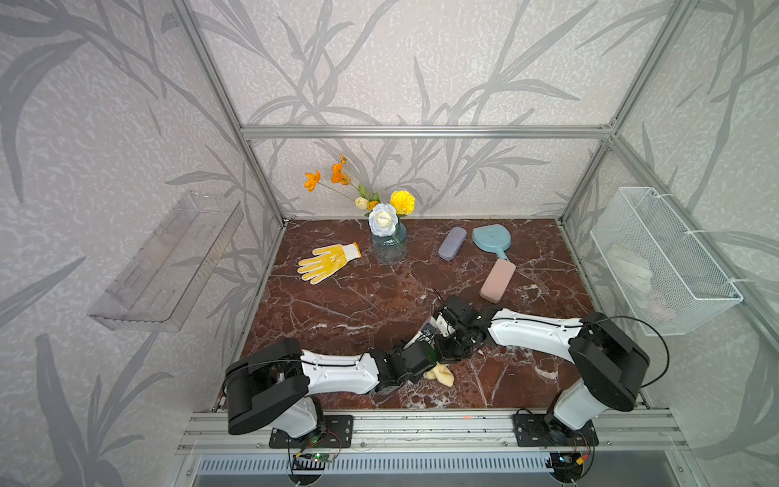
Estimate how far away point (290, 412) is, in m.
0.535
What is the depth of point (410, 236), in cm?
117.5
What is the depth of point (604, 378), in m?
0.444
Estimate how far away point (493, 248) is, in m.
1.128
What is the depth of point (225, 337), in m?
0.919
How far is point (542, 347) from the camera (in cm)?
54.4
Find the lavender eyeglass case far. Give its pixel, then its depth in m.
(454, 239), 1.123 m
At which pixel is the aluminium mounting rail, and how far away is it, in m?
(375, 431), 0.765 m
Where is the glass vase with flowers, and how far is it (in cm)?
(388, 229), 78.0 cm
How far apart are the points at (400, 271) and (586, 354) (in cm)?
69.4
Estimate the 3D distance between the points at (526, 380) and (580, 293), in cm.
37.5
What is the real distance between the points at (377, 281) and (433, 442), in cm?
50.2
